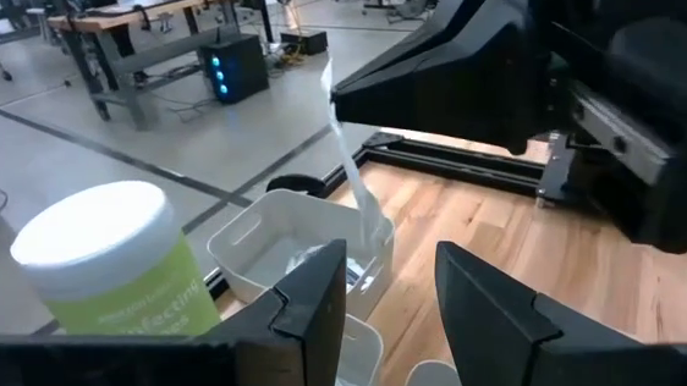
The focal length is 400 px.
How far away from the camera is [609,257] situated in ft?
1.568

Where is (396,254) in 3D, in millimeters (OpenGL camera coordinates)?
(72, -83, -531)

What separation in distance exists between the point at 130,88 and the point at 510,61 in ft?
11.455

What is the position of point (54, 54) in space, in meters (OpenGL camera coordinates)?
(-3.735, 1.794, -5.242)

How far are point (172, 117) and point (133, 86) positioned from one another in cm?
36.9

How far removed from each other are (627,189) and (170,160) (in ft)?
9.527

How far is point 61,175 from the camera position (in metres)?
2.730

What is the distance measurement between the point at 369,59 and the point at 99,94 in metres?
2.446

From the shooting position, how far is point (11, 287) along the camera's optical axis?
72.81 inches

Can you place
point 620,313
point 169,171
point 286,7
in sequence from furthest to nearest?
1. point 286,7
2. point 169,171
3. point 620,313

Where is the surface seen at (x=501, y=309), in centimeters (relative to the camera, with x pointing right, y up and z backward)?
(2.8, -2.1, -6.8)

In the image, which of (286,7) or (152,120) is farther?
(286,7)

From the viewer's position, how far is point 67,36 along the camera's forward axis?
3060 mm

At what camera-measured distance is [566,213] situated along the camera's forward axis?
556 mm

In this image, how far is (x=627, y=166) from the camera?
0.123 meters

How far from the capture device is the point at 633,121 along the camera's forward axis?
4.38 inches

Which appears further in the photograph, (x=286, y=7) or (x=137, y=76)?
(x=286, y=7)

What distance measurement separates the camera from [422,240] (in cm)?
55.0

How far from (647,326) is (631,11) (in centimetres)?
39.3

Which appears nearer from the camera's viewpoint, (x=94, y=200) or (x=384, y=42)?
(x=94, y=200)

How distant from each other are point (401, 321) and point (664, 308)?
0.930ft

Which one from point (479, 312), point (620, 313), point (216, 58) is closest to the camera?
point (479, 312)

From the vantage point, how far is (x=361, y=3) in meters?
5.894
